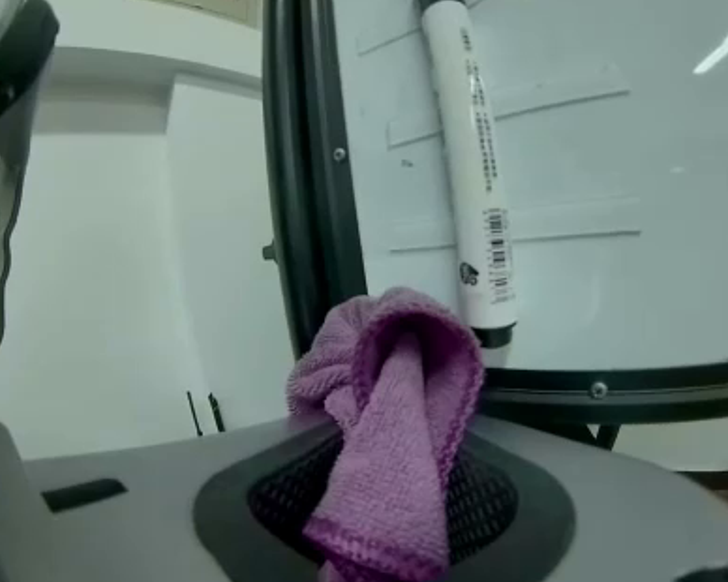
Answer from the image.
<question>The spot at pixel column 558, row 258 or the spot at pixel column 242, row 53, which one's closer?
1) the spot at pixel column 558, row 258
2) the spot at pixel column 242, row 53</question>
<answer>1) the spot at pixel column 558, row 258</answer>
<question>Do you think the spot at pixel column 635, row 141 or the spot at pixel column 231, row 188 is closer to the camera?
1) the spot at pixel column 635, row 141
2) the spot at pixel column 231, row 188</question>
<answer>1) the spot at pixel column 635, row 141</answer>
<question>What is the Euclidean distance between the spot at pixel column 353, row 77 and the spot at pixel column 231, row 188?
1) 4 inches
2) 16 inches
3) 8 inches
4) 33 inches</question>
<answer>4) 33 inches</answer>
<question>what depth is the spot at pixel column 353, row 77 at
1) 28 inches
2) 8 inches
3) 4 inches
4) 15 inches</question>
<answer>3) 4 inches</answer>
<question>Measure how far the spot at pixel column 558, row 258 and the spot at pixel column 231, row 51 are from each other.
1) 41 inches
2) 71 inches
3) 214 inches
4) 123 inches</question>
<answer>1) 41 inches</answer>
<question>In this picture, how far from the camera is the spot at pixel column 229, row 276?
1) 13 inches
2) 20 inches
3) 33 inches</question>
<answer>3) 33 inches</answer>
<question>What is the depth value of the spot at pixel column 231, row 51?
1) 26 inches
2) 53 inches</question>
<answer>1) 26 inches</answer>
